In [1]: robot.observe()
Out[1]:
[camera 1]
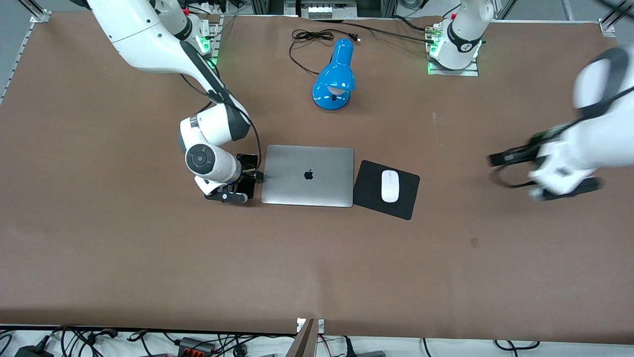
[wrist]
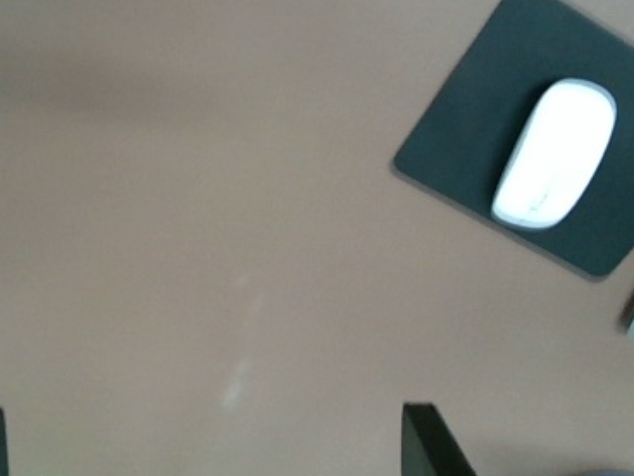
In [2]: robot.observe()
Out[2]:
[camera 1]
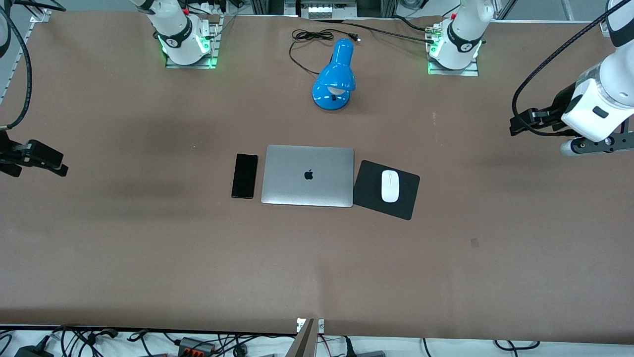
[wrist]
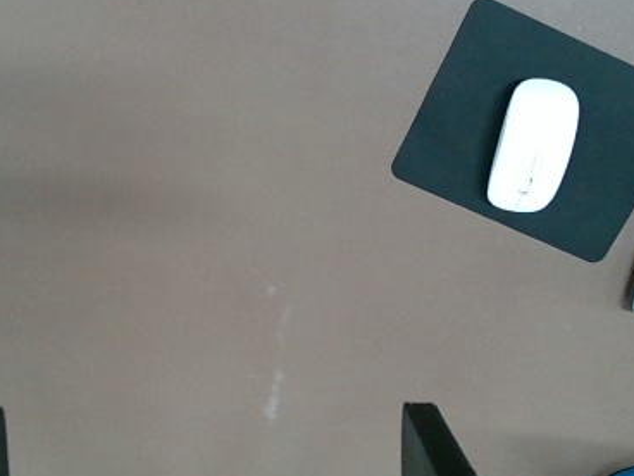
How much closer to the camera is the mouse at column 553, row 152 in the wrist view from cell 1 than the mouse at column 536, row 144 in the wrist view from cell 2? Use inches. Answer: 2.8 inches
